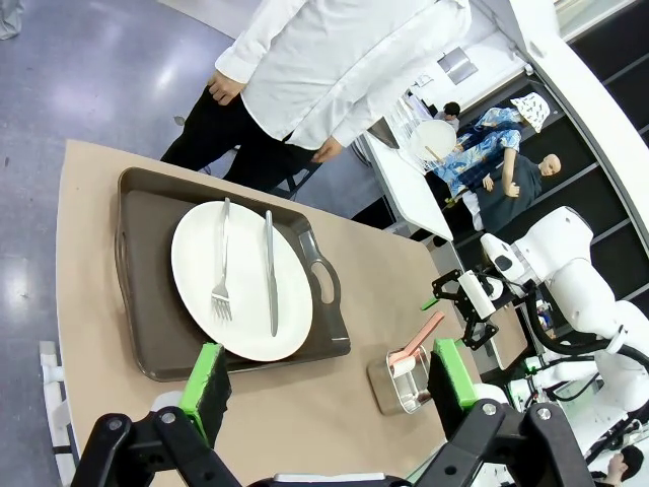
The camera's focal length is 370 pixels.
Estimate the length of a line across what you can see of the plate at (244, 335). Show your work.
Actual size ~ 25.1 cm
Opposite edges: (191, 210), (291, 353)
Size in the image = sqrt((291 - 191)**2 + (353 - 210)**2) = 174 px
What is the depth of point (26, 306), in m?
0.818
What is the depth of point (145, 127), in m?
1.486
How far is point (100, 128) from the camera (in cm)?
128.4
